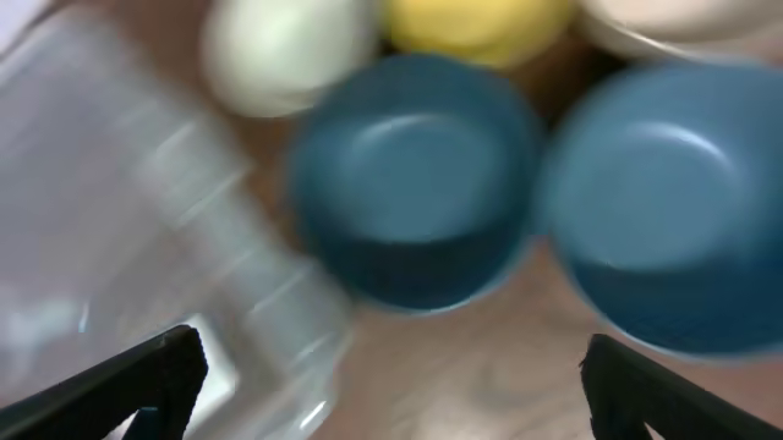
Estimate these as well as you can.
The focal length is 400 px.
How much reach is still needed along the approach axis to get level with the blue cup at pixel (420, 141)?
It's 23.1 cm.
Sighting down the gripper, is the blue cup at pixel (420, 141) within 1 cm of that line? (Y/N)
N
